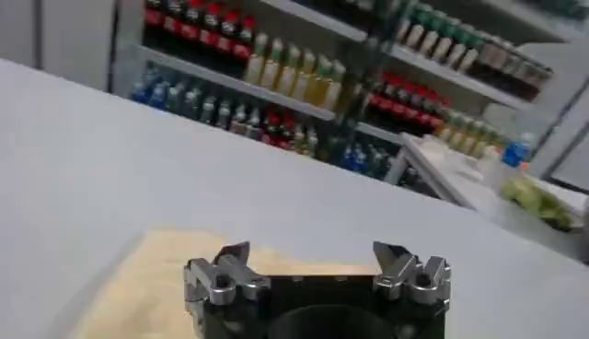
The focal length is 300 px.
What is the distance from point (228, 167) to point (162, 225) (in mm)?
182

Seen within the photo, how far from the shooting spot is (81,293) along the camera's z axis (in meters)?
0.245

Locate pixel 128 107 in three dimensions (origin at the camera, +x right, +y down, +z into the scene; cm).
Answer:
(-30.7, -12.1, 55.5)

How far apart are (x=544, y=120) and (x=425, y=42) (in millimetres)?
759

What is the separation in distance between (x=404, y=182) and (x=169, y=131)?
131.9cm

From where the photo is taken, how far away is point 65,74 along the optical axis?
5.812 feet

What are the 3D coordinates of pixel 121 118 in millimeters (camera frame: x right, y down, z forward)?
(-297, -93, 514)

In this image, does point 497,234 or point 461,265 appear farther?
point 497,234

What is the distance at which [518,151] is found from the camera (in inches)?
38.76

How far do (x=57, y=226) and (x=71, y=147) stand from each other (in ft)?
0.503

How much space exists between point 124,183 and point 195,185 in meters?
0.088

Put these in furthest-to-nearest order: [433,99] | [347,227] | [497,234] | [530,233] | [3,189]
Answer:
[433,99], [530,233], [497,234], [347,227], [3,189]

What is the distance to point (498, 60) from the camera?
1399 mm

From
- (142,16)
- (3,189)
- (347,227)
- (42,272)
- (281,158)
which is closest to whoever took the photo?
(42,272)

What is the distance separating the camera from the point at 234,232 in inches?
14.75

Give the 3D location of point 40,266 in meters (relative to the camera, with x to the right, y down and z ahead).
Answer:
(-0.213, 0.078, 0.252)

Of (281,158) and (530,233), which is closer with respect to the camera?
(281,158)

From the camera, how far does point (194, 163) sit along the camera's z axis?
476 mm

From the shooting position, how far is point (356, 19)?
4.249 feet

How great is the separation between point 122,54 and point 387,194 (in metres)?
1.121

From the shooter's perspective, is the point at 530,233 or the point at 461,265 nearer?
the point at 461,265

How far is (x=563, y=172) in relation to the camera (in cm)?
239.2

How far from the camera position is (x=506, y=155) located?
100.8 cm
